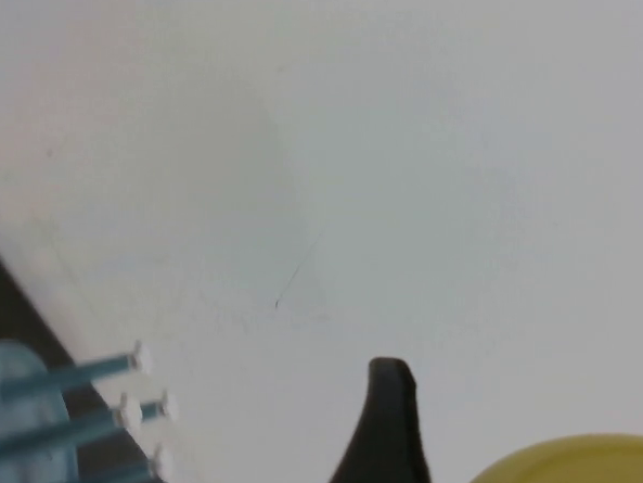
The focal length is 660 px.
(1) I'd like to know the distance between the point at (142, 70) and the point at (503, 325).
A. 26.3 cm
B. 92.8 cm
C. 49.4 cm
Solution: C
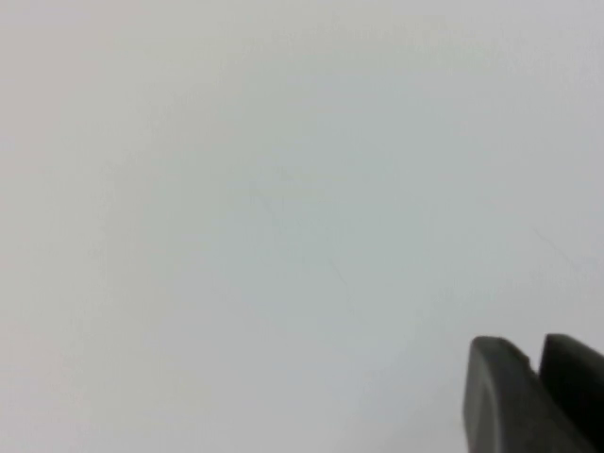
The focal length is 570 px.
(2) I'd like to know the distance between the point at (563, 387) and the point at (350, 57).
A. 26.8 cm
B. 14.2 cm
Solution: A
